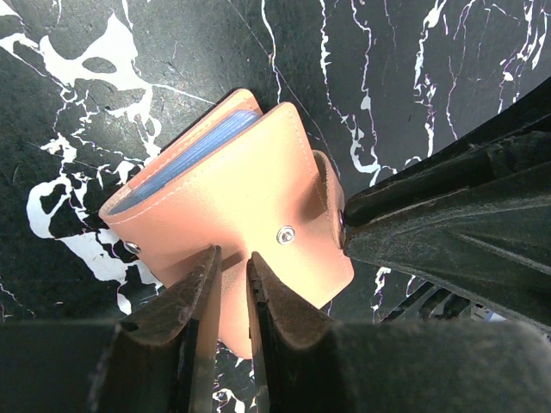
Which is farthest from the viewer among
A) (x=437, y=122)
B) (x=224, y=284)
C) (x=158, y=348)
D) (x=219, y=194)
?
(x=437, y=122)

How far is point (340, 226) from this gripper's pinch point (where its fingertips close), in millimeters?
47

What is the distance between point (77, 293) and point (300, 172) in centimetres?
9.9

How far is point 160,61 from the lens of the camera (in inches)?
4.76

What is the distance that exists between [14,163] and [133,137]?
0.037 m

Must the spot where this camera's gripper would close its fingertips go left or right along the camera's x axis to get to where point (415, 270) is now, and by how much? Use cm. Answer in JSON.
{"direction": "right", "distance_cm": 6.9}

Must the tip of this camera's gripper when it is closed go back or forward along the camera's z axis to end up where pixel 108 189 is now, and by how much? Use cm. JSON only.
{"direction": "back", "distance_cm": 2.2}

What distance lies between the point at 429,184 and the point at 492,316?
11.40 inches

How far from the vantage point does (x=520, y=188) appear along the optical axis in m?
0.113

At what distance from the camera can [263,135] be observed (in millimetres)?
137

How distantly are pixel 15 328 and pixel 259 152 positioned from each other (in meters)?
0.113

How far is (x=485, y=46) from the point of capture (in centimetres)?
23.4

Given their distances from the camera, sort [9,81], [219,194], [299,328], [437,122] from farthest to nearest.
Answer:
1. [437,122]
2. [219,194]
3. [9,81]
4. [299,328]

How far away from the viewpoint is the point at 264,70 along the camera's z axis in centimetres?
14.7

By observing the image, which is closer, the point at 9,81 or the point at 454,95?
the point at 9,81

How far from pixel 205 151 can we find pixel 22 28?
6.4 cm

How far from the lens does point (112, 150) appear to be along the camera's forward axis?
122 mm

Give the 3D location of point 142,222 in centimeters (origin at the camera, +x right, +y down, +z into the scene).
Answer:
(-4.6, 0.5, 12.3)

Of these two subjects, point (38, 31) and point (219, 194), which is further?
point (219, 194)

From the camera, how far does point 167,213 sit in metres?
0.126

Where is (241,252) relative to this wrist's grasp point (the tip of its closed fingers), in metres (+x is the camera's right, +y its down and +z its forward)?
(0.004, 0.000, 0.004)

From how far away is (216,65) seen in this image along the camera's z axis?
0.134 m

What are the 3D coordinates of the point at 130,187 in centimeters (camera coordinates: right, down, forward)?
(-5.2, -0.7, 12.8)

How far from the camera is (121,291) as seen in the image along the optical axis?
0.473 ft

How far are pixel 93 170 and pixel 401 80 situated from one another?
0.517ft

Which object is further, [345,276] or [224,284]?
[345,276]

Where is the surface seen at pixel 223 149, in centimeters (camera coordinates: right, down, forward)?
(-1.9, -2.0, 13.0)
